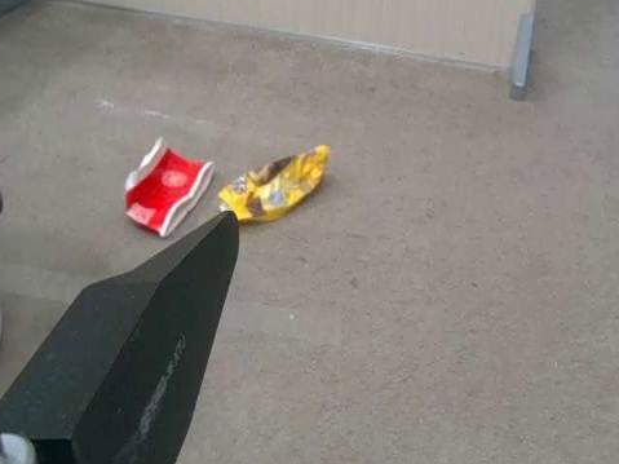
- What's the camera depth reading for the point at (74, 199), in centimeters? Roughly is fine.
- roughly 111cm
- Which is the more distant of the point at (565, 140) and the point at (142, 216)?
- the point at (565, 140)
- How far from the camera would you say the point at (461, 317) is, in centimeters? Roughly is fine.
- roughly 88cm
